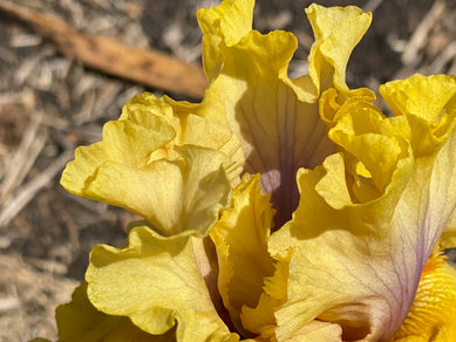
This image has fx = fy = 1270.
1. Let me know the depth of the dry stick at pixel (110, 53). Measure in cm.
Roughly 68.2 centimetres.
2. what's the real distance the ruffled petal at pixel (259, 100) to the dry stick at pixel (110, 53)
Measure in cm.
Best guess: 35.5 centimetres.
